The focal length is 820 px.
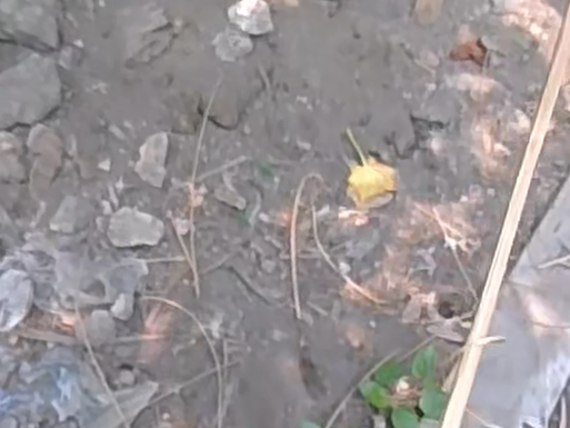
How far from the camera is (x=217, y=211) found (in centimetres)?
104.4

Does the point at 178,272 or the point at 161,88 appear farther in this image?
the point at 161,88

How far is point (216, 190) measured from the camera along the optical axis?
1.051 meters

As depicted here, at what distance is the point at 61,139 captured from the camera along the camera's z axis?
105.8 centimetres

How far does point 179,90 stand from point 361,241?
0.314 meters

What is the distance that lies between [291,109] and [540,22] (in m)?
0.380

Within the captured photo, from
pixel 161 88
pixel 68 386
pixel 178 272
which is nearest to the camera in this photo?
pixel 68 386

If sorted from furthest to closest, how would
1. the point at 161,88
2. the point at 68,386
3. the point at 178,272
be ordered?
the point at 161,88 → the point at 178,272 → the point at 68,386

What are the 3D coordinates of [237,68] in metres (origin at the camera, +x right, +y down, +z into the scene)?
(-0.066, -0.199, 1.116)

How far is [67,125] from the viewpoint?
106.6 centimetres

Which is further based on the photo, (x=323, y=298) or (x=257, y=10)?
(x=257, y=10)

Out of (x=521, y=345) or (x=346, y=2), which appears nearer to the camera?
(x=521, y=345)

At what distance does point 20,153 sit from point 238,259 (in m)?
0.320

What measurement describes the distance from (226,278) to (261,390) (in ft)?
0.462

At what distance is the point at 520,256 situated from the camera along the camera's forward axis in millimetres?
997

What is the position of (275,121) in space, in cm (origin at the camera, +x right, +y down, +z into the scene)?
(-1.4, -12.5, 111.0)

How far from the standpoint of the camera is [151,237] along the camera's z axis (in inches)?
39.95

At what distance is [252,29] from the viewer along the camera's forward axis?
1.132 m

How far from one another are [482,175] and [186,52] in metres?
0.424

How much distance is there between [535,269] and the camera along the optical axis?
3.283 feet

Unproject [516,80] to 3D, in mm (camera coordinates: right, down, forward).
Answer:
(313, -183, 1152)

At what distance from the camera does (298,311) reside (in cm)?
96.7

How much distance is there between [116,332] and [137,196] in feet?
0.609
